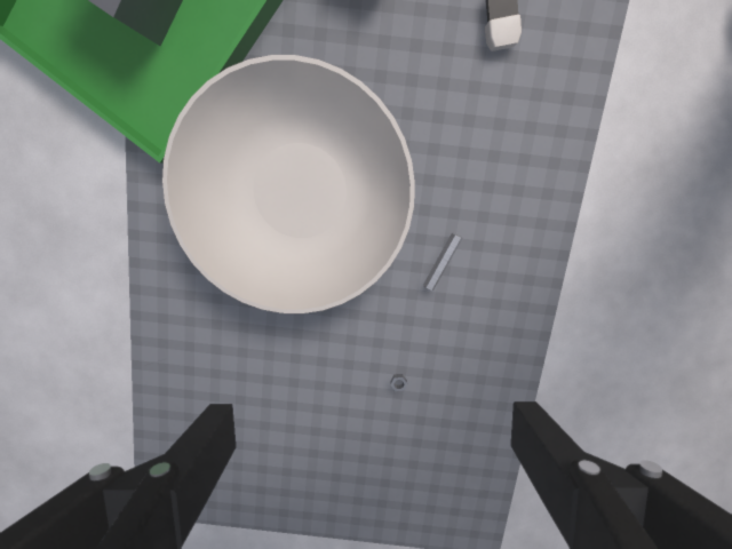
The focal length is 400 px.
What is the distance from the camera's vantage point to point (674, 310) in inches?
13.01

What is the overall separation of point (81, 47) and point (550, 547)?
0.590 m

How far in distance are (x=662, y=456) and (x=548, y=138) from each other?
0.306m

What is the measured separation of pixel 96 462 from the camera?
378mm

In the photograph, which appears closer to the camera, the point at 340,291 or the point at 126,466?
the point at 340,291

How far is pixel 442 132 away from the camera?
0.302m

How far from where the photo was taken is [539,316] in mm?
334

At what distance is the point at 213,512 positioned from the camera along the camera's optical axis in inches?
15.27

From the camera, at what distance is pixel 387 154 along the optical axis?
28.0 cm

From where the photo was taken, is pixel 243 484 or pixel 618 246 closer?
pixel 618 246

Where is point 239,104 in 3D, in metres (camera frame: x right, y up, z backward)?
(-0.088, 0.118, -0.277)

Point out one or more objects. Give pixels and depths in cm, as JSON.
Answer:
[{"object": "plug", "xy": [502, 24], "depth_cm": 27.3}, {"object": "nut", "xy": [398, 387], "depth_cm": 34.8}, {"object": "bowl", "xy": [288, 184], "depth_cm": 31.0}]

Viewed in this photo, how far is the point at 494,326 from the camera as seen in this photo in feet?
1.106

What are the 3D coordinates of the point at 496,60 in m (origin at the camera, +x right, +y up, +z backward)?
(0.095, 0.156, -0.290)

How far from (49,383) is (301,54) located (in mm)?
359

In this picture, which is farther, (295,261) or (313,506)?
(313,506)

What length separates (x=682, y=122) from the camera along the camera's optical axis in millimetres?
297

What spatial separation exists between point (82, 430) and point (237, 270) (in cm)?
23.3
